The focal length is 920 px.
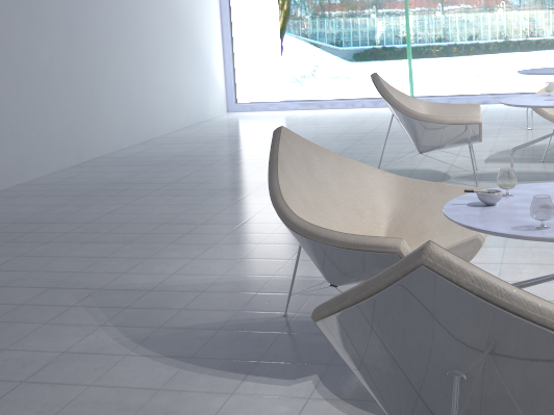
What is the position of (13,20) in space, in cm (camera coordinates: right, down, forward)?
(-207, -147, 718)

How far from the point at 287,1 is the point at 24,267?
906cm

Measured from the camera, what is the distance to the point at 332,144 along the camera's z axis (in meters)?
8.42

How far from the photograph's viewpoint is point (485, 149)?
24.8 ft

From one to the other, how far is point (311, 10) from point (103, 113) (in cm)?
518

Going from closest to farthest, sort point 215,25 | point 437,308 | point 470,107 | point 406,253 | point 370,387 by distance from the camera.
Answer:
1. point 437,308
2. point 370,387
3. point 406,253
4. point 470,107
5. point 215,25

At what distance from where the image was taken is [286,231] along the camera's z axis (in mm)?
5115

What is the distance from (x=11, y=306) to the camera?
159 inches

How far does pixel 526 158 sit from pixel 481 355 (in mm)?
5514

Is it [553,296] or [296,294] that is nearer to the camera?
[553,296]

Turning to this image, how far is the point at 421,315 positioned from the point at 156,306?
7.70ft

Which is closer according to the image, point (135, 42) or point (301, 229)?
point (301, 229)

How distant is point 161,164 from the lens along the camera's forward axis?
7.81 meters

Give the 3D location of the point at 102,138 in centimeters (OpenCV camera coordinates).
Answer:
(-163, -64, 863)

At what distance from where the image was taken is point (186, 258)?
4.67 m

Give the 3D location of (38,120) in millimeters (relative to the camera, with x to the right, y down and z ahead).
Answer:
(-1955, -717, 7546)

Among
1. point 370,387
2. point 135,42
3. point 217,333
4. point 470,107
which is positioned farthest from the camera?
point 135,42

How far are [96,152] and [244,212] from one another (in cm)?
324

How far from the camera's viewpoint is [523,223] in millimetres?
2687

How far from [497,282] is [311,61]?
461 inches

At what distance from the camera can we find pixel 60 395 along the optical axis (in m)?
3.04

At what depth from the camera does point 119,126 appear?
352 inches

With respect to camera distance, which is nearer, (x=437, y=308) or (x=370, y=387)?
(x=437, y=308)
